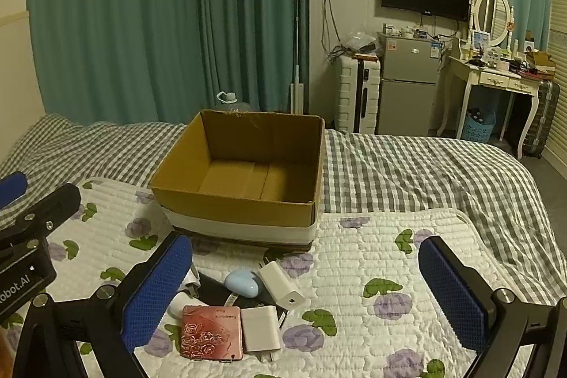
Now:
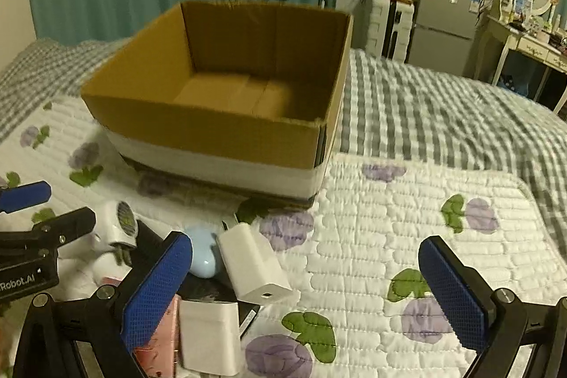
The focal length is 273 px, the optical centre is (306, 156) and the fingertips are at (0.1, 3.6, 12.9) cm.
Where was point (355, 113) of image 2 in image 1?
[332, 184]
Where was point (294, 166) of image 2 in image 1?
[297, 226]
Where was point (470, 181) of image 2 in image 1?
[417, 218]
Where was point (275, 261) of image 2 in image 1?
[293, 282]
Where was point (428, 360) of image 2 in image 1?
[394, 330]
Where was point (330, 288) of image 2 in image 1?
[328, 294]
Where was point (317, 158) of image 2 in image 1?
[312, 220]
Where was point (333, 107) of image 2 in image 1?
[318, 185]
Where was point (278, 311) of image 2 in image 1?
[299, 312]
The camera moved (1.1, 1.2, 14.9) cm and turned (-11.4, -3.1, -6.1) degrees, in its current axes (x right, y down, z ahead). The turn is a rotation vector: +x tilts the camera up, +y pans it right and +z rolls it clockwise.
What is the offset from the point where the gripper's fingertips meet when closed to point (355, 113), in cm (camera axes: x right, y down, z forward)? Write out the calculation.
Same point in image 1: (332, 184)
Lens distortion: small
Without the rotation = (332, 184) rotated by (11.4, 3.1, 6.1) degrees = (347, 133)
Shift in y = 133 - 113 = 20 px
Pixels from centre = 133 - 156 = -23 px
Depth = (focal length · move down - pixels from centre · move ahead) / shift = (273 · 1.2 - (-23) · 14.9) / 20 = (327.6 - (-342.7)) / 20 = 670.3 / 20 = 33.5 cm
Right of the camera = (x - centre x) · depth / focal length = (355 - 306) · 33.5 / 273 = 6.0 cm
Down from the camera = (y - centre y) · depth / focal length = (113 - 156) · 33.5 / 273 = -5.3 cm
Offset = (right, down, depth) - fingertips = (6.0, -5.3, 33.5) - (0.1, 3.6, 12.9) = (5.9, -8.9, 20.6) cm
Between the fingers? no
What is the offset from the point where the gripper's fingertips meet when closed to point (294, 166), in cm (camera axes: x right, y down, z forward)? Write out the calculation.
Same point in image 1: (297, 226)
Lens distortion: too large to triangulate
Depth by eye ≈ 18.9 cm
Right of the camera = (x - centre x) · depth / focal length = (294 - 306) · 18.9 / 273 = -0.8 cm
Down from the camera = (y - centre y) · depth / focal length = (166 - 156) · 18.9 / 273 = 0.7 cm
Offset = (right, down, depth) - fingertips = (-0.8, 0.7, 18.9) - (0.1, 3.6, 12.9) = (-0.9, -2.9, 6.0) cm
Between the fingers? no
